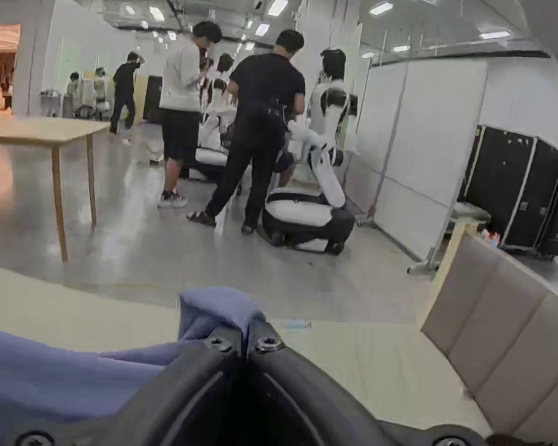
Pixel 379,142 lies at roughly 3.06 m from the camera.
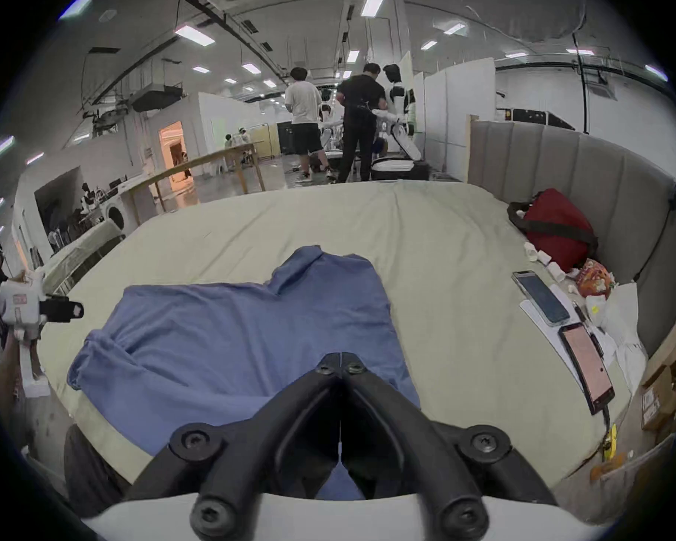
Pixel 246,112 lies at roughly 5.54 m from the camera.
